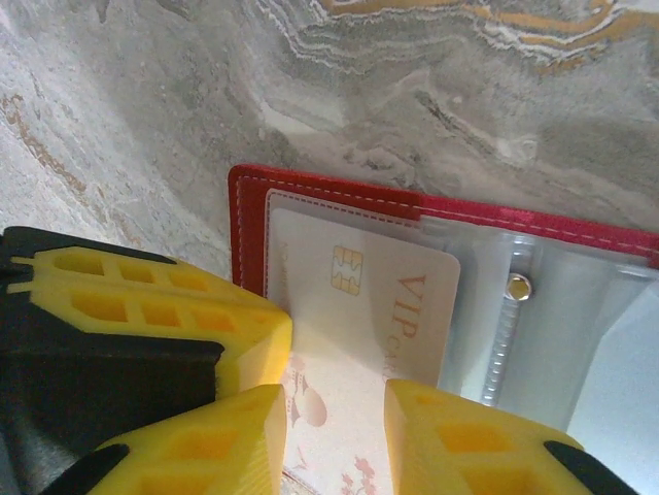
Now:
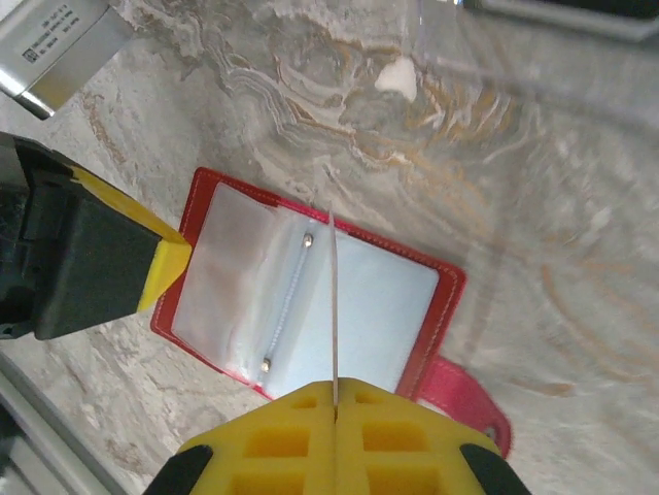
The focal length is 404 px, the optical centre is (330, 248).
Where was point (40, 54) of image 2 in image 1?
moved
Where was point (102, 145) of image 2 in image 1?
[51, 172]
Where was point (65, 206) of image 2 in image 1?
moved
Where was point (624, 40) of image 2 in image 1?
out of view
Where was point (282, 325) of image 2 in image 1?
hidden
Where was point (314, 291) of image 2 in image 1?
[470, 373]
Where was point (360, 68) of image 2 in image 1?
out of view
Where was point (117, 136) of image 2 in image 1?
[61, 152]
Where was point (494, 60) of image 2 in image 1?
out of view
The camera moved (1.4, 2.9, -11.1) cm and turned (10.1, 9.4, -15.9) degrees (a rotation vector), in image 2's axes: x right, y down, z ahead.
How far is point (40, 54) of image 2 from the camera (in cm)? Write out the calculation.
In image 1: it moved, so can't triangulate
Depth ≈ 11.8 cm
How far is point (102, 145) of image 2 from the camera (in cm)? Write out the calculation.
In image 1: (51, 172)
Lens distortion: small
With the camera's turn undone = (51, 172) rotated by (-10.1, -9.4, 15.9) degrees = (-20, 148)
Shift in x = -20 - 102 = -122 px
Pixels from centre = -20 - 330 = -350 px
Depth = (focal length × move right - pixels from centre × move ahead) / shift = (404 × 1.4 - (-350) × (-11.1)) / (-122) = (565.6 - 3885) / (-122) = -3319.4 / (-122) = 27.2 cm
